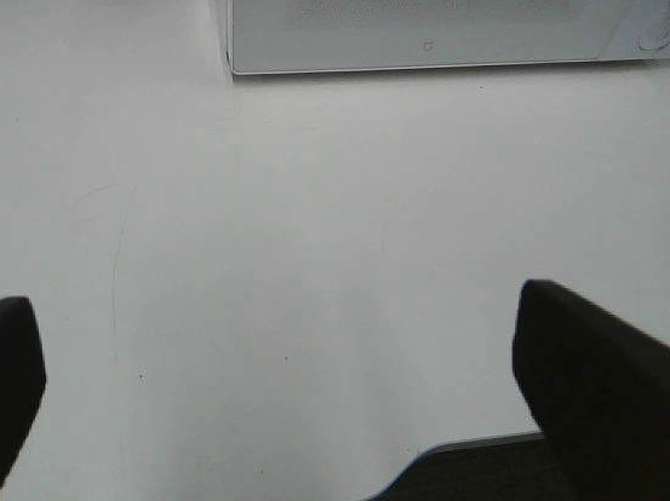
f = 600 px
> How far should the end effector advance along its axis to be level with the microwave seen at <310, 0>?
39.5 cm.
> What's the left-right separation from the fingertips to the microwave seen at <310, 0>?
Right: 3.0 cm.
